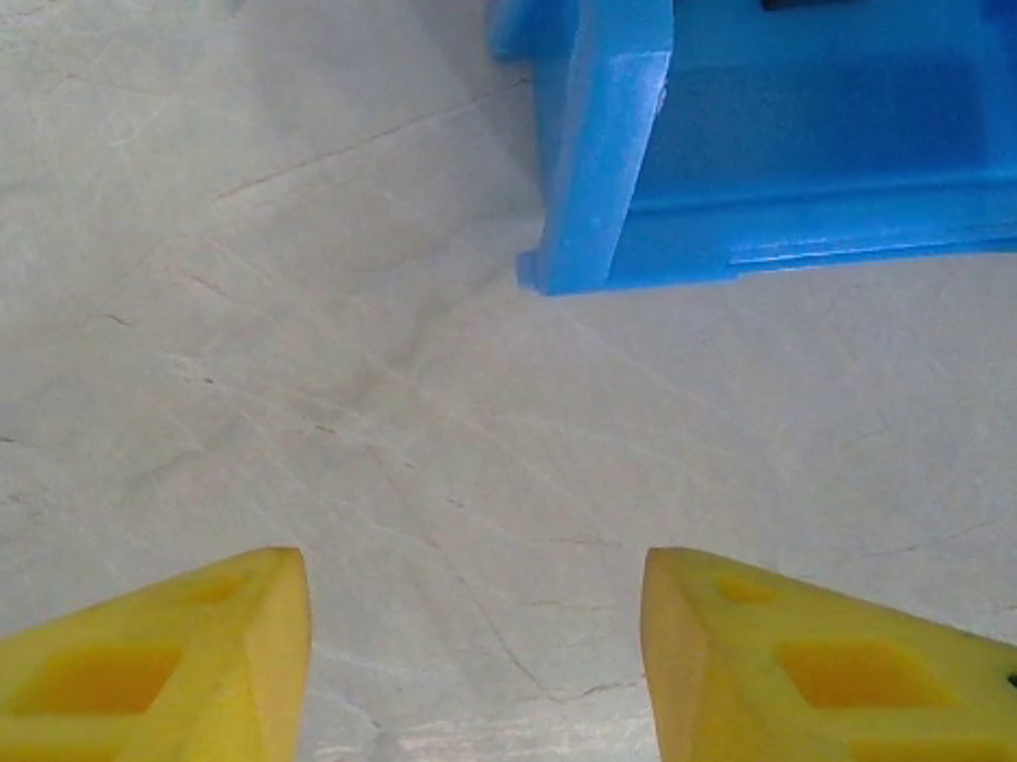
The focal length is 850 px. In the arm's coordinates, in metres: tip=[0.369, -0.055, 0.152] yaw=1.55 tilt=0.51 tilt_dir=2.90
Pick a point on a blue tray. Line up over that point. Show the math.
Blue tray: at (983, 107)
Going straight down, the gripper lands at: (412, 427)
Offset right in the picture ~ 0.159 m
Offset up in the picture ~ 0.085 m
Picture right, in the arm's axes = (cos(yaw), sin(yaw)) = (cos(1.55), sin(1.55)) = (0.021, 1.000)
Picture up, in the arm's axes = (-sin(yaw), cos(yaw)) = (-1.000, 0.021)
Move = offset right * picture right + offset up * picture up = 0.159 * (0.021, 1.000) + 0.085 * (-1.000, 0.021) = (-0.082, 0.161) m
New position = tip + move = (0.369, -0.055) + (-0.082, 0.161) = (0.287, 0.106) m
Length of the move = sqrt((-0.082)**2 + 0.161**2) = 0.181 m
Already lined up (within 0.02 m)? 0.181 >= 0.02, so no
